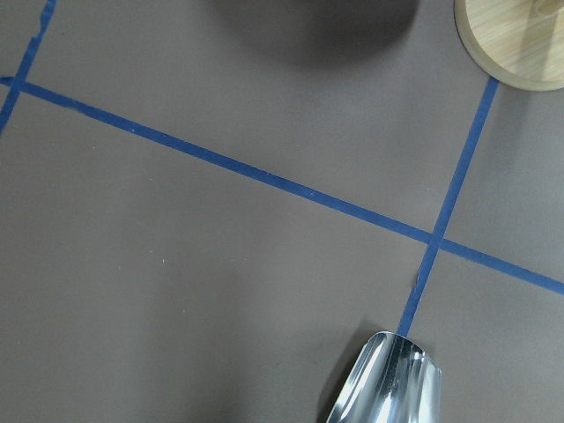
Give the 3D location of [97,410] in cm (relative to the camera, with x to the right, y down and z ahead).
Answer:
(-16.0, 17.2, 35.0)

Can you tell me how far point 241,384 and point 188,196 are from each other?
0.17 meters

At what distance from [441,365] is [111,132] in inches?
14.04

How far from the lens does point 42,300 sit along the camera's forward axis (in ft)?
1.16

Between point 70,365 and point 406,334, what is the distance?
293 mm

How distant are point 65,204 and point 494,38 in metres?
0.40

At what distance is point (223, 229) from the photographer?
1.178 ft

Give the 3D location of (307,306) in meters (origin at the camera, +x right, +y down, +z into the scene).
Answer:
(0.021, 0.084, 0.358)

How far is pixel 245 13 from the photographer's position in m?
0.37

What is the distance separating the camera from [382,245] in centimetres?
36.1

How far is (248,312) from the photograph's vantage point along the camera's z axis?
0.36 m

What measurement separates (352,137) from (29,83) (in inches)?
11.50

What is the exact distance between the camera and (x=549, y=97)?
0.37 m

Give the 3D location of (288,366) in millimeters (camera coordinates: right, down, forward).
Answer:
(5, 136, 355)

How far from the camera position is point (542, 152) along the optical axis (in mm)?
367

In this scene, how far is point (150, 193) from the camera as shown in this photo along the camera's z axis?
35.9 cm

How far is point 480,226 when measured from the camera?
1.192ft

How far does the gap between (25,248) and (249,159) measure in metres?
0.21
